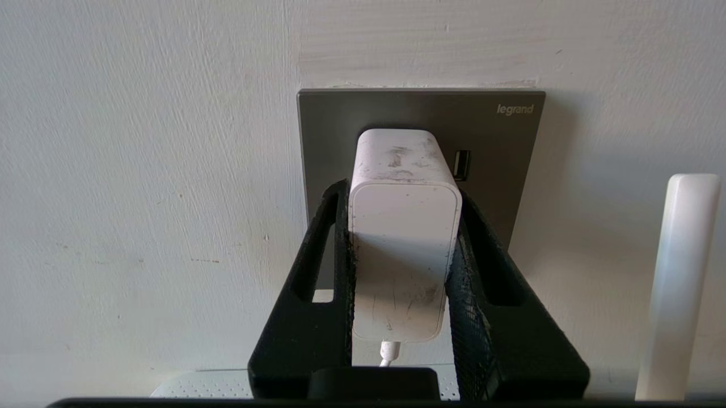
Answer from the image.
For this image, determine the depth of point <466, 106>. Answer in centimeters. 13.3 centimeters.
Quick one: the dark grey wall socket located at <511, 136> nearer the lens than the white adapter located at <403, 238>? No.
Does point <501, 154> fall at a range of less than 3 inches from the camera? No.
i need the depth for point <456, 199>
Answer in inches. 3.8 inches.
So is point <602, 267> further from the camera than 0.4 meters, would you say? No.
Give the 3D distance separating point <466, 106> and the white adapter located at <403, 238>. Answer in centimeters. 6.1 centimeters.
